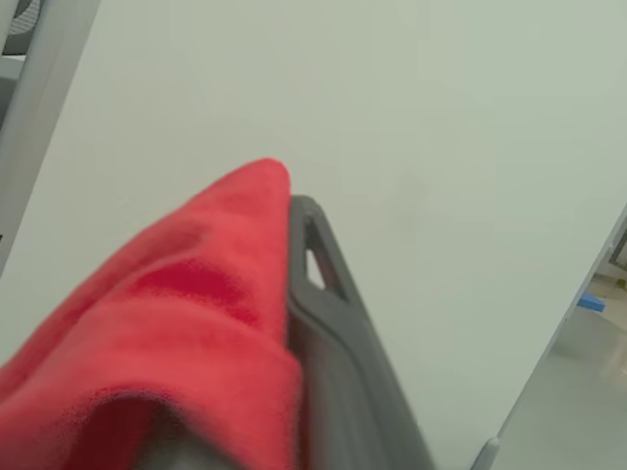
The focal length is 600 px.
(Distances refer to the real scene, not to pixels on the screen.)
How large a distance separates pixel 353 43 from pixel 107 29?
25.7cm

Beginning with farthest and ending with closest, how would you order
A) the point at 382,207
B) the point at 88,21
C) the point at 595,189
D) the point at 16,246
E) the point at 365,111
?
1. the point at 595,189
2. the point at 382,207
3. the point at 365,111
4. the point at 16,246
5. the point at 88,21

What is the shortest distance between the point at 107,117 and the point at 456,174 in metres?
0.471

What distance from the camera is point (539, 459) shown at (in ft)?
6.424

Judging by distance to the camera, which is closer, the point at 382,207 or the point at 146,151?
the point at 146,151

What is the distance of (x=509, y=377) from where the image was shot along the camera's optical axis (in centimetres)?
114.2

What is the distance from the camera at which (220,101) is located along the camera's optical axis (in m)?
0.540

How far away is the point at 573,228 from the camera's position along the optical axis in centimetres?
103.3

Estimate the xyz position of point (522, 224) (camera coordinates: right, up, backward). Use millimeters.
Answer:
(318, 18, -935)

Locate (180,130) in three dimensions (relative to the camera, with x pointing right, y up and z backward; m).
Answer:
(-0.122, 0.096, -0.530)

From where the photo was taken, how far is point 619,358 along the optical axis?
336.6 centimetres

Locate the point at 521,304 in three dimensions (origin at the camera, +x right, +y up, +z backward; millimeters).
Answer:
(346, -113, -1043)

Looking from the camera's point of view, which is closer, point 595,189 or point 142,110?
point 142,110

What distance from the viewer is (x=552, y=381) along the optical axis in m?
2.660

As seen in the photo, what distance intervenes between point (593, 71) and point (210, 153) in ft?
2.006

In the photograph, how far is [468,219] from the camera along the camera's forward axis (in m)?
0.850

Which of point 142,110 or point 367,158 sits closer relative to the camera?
point 142,110

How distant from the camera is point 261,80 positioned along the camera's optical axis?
0.554 m

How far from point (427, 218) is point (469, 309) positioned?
22.8cm

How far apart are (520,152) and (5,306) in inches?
26.74

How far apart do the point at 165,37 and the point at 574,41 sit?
593mm

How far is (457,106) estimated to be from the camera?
28.70 inches

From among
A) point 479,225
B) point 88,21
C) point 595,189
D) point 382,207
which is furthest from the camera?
point 595,189
